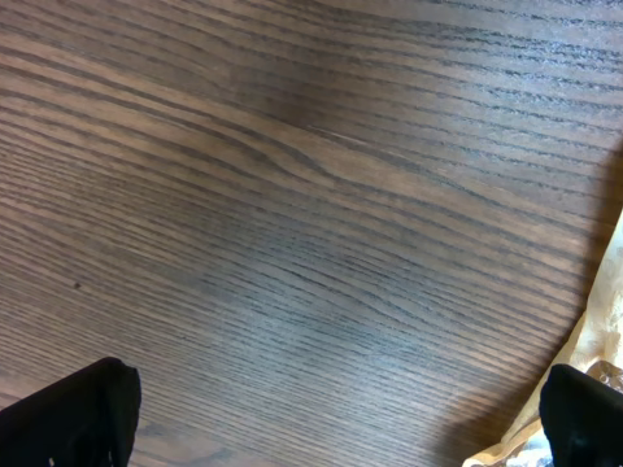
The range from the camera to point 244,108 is 15.2 cm.
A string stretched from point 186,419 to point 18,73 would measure 16.6 cm.
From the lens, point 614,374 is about 15.6 cm away.
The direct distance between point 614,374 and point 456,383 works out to 6.0 cm.
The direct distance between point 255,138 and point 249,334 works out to 8.5 cm.
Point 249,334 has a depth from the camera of 18.6 cm.
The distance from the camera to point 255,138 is 15.5 cm.
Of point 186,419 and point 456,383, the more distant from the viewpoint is point 186,419.
